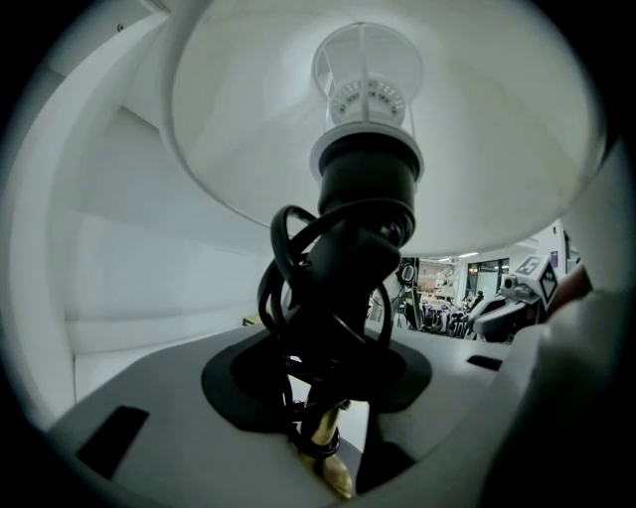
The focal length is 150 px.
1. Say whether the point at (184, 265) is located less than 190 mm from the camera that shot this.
no
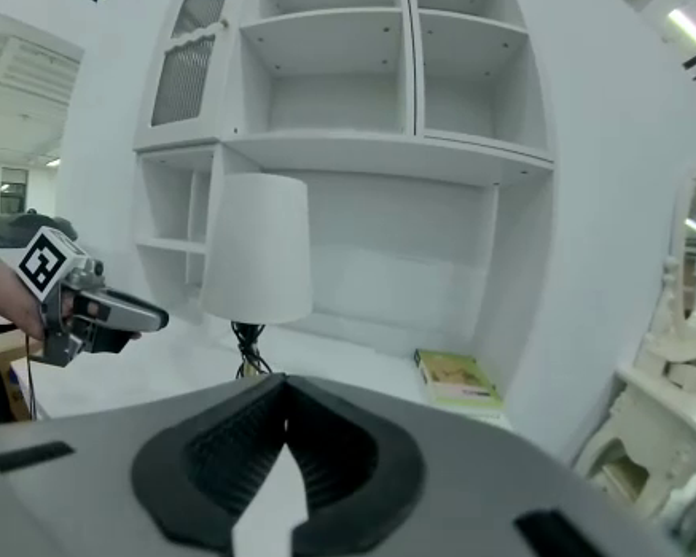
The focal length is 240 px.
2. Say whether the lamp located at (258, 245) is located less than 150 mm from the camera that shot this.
no
